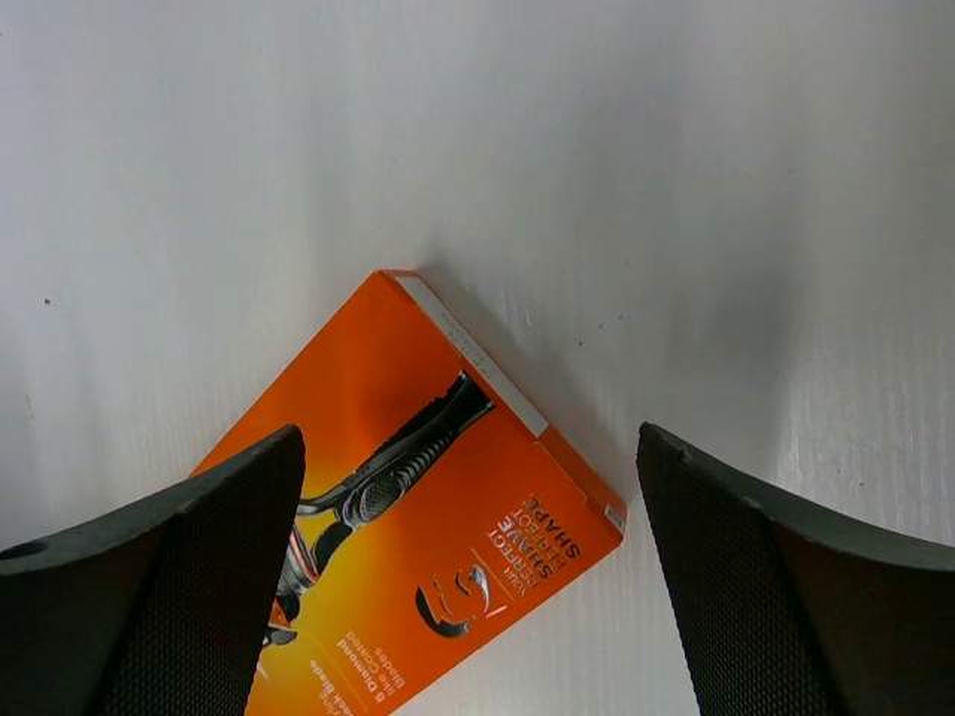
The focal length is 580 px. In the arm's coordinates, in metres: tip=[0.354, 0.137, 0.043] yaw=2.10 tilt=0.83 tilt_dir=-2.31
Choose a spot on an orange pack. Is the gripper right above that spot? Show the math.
Orange pack: pixel (449, 510)
Going straight down, the gripper lands at: (478, 432)
Error right in the picture ≈ -0.009 m
Error up in the picture ≈ -0.024 m
Picture right, in the arm's axes = (cos(yaw), sin(yaw)) = (cos(2.10), sin(2.10)) = (-0.505, 0.863)
Picture up, in the arm's axes = (-sin(yaw), cos(yaw)) = (-0.863, -0.505)
Move = error right × picture right + error up × picture up = -0.009 × (-0.505, 0.863) + (-0.024) × (-0.863, -0.505) = (0.025, 0.004) m
New position = tip + move = (0.354, 0.137) + (0.025, 0.004) = (0.379, 0.141) m
Length of the move = √(0.025² + 0.004²) = 0.025 m
Lined up (within 0.02 m)? 0.025 ≥ 0.02, so no
